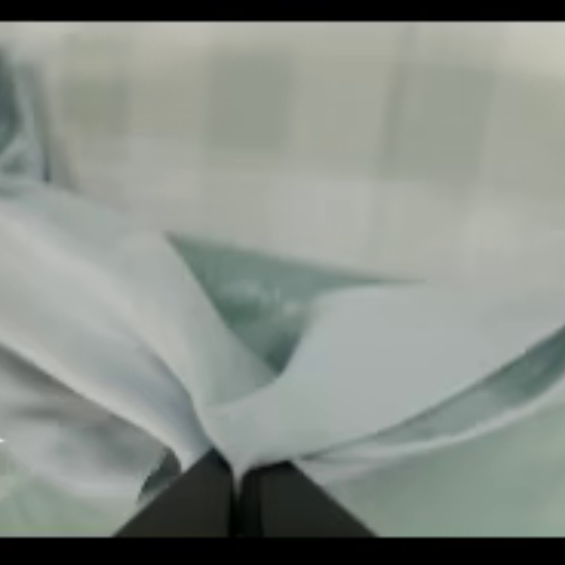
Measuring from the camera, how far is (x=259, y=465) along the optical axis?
16.9cm

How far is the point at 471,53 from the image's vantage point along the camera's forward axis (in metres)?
0.265

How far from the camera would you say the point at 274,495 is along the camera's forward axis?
0.493 ft

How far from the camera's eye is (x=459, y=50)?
26.6cm

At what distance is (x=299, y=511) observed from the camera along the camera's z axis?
142 millimetres

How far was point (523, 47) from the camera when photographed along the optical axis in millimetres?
259

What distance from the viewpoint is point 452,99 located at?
27.2cm

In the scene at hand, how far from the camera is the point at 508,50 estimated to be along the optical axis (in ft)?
0.856

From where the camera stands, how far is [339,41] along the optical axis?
0.917 ft
